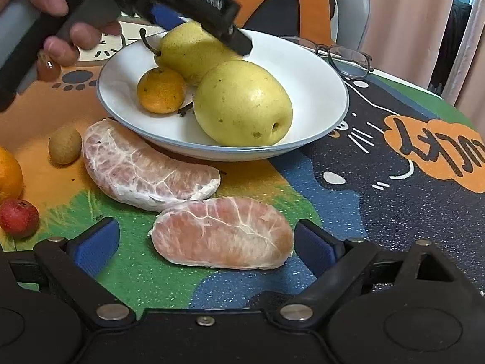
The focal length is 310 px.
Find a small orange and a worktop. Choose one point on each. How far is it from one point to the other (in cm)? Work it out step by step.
Small orange: at (161, 91), depth ≈ 23.8 cm
Worktop: at (406, 227), depth ≈ 18.0 cm
Difference in the image plane ≈ 20.0 cm
Depth difference = 23.8 - 18.0 = 5.8 cm
Total distance = √(difference in the image plane² + depth difference²) = √(20.0² + 5.8²) = 20.8 cm
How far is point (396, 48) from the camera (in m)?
1.193
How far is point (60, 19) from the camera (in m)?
0.168
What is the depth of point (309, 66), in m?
0.281
